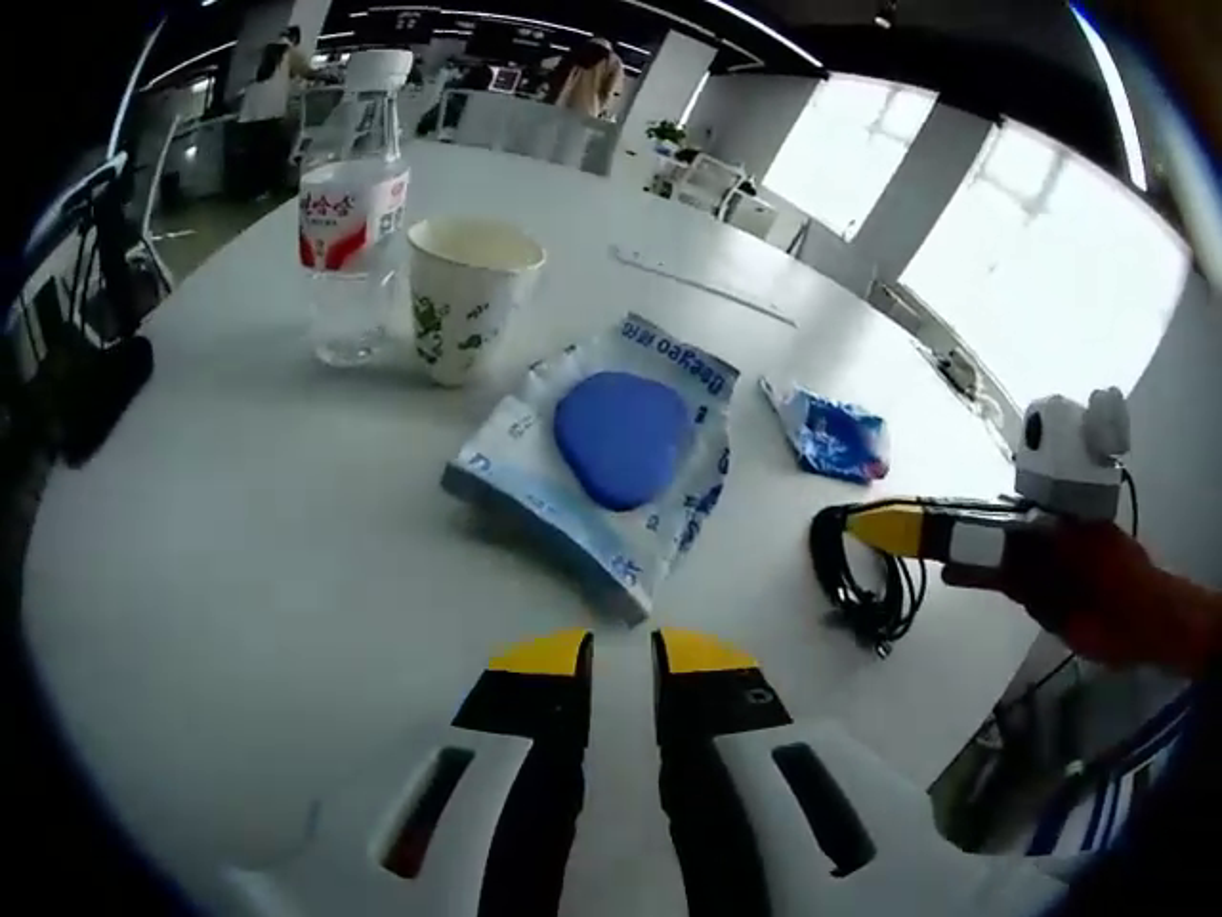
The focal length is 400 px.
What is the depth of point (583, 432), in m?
0.210
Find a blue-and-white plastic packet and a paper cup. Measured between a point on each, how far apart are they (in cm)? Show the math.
Blue-and-white plastic packet: pixel (510, 469), depth ≈ 17.1 cm
Paper cup: pixel (472, 266), depth ≈ 15.3 cm
Difference across the image ≈ 9.0 cm
Depth difference = 17.1 - 15.3 = 1.8 cm
Distance = √(difference across the image² + depth difference²) = √(9.0² + 1.8²) = 9.2 cm
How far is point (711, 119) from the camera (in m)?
3.766
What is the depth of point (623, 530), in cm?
18.5
